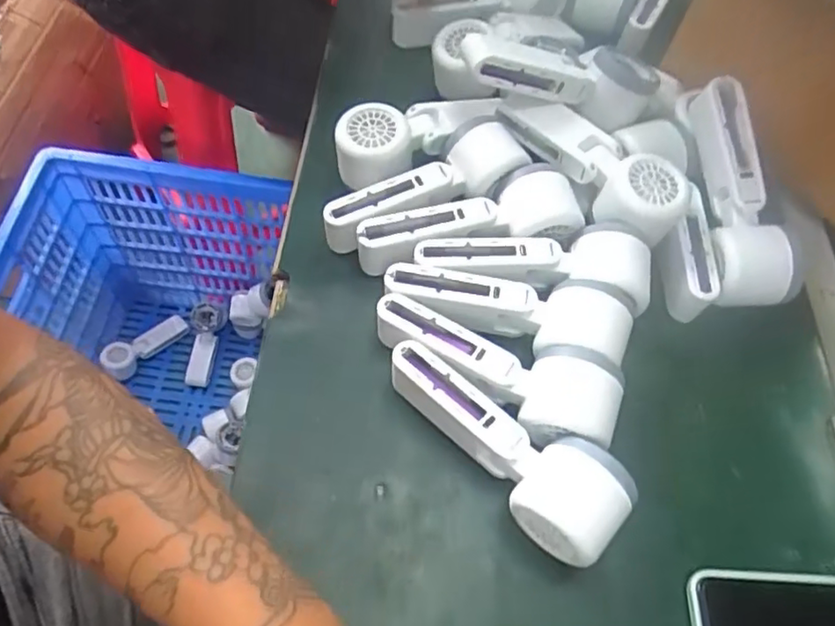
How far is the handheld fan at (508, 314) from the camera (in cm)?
42.8
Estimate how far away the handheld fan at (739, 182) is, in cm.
46.6
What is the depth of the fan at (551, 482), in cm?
38.8
